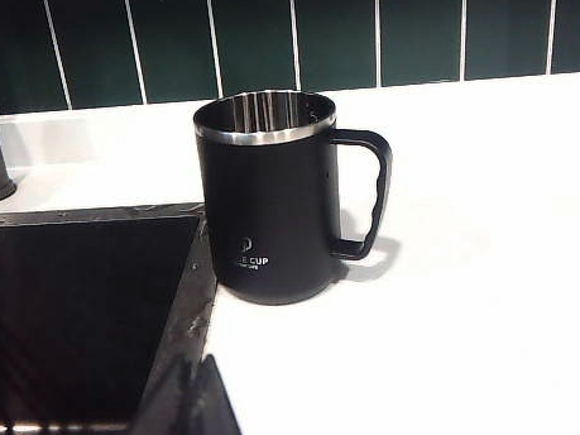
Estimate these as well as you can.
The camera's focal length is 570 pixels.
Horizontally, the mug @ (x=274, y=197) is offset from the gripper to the right.
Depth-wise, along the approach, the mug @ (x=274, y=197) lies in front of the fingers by 19.7 cm.
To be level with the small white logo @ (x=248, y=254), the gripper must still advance 18.9 cm.
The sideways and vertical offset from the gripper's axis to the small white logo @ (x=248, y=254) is 0.1 cm right and 14.1 cm down.
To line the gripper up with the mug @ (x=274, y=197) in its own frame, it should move 1.6 cm right and 10.6 cm down.
